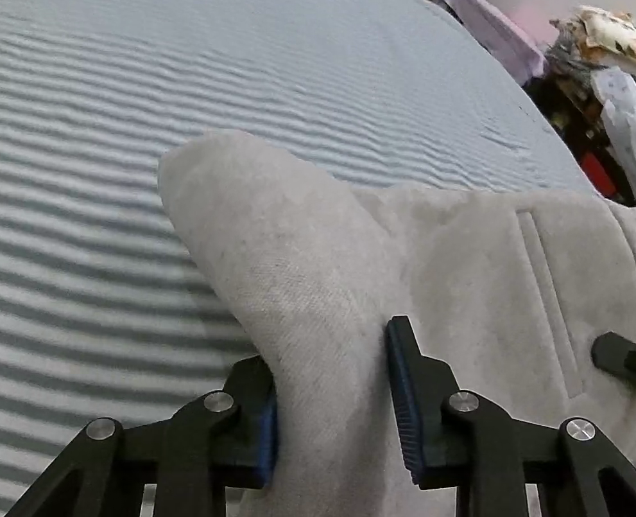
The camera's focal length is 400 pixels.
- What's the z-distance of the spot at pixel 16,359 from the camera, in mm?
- 149 mm
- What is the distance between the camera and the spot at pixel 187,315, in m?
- 0.207 m
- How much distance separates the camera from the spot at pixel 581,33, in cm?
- 142.0 cm
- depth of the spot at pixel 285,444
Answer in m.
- 0.089 m
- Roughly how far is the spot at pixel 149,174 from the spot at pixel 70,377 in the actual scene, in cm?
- 14.2 cm
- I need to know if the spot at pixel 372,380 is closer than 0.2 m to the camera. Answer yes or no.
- yes
